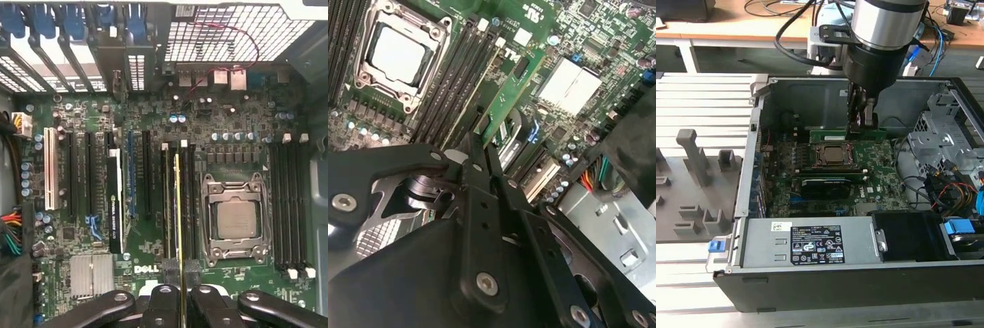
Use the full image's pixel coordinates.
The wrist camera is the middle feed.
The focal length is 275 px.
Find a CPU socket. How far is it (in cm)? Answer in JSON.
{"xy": [399, 48], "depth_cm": 25.5}
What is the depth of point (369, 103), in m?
0.294
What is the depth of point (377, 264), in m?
0.066
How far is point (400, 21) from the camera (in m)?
0.244
